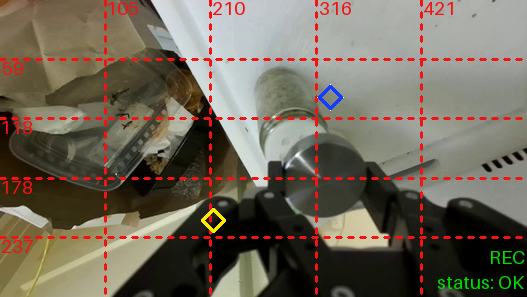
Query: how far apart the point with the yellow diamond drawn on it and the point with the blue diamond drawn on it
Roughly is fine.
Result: Just about 18 cm.
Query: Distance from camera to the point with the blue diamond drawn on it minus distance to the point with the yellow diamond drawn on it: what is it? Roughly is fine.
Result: It's 15 cm farther away.
